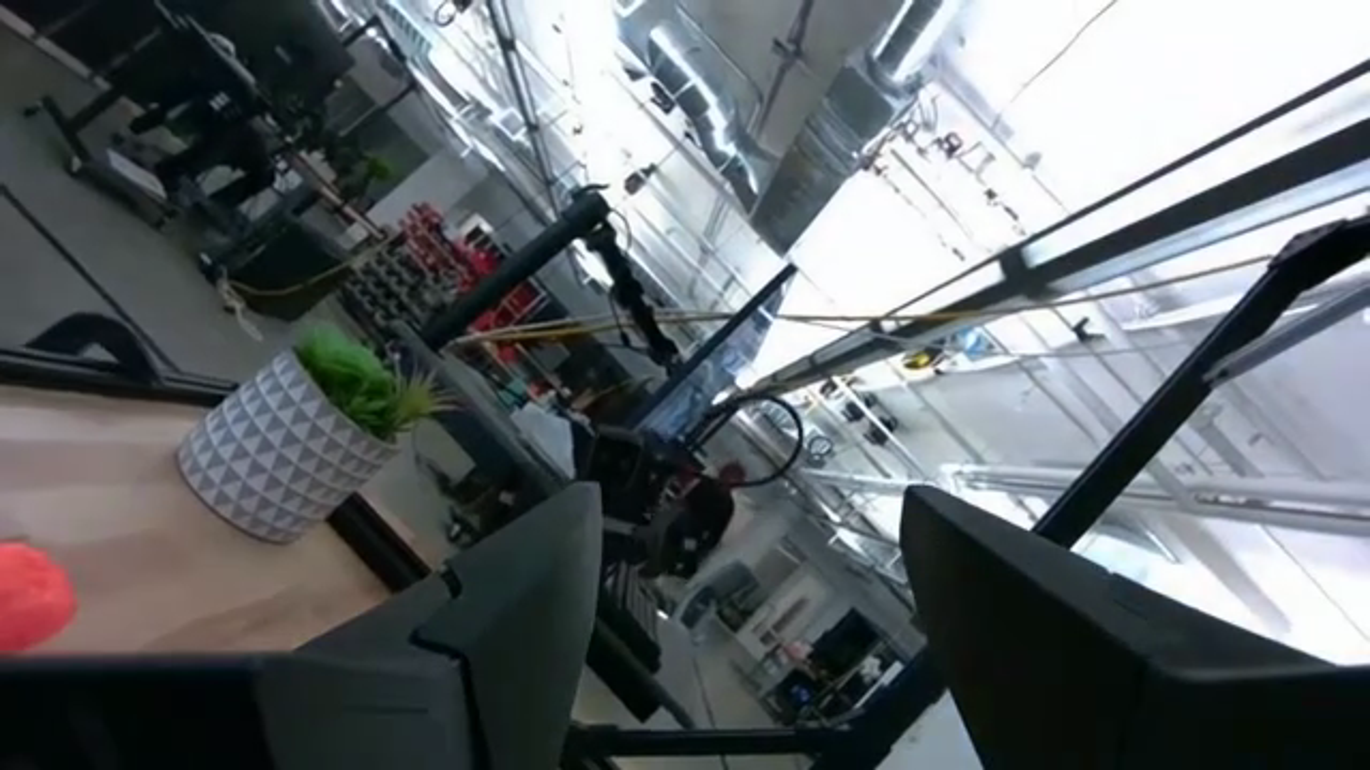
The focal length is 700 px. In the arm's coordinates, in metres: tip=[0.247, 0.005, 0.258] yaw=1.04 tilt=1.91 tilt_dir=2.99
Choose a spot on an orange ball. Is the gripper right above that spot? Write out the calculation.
Orange ball: pixel (35, 587)
Spot straight below the gripper: below the image
Offset right in the image ~ -0.194 m
Offset up in the image ~ 0.220 m
Image right, in the arm's axes = (cos(yaw), sin(yaw)) = (cos(1.04), sin(1.04)) = (0.506, 0.862)
Image up, in the arm's axes = (-sin(yaw), cos(yaw)) = (-0.862, 0.506)
Move = offset right * image right + offset up * image up = -0.194 * (0.506, 0.862) + 0.220 * (-0.862, 0.506) = (-0.288, -0.056) m
New position = tip + move = (0.247, 0.005) + (-0.288, -0.056) = (-0.041, -0.051) m
Distance to move = sqrt((-0.288)**2 + (-0.056)**2) = 0.293 m
Lined up (within 0.02 m)? 0.293 >= 0.02, so no
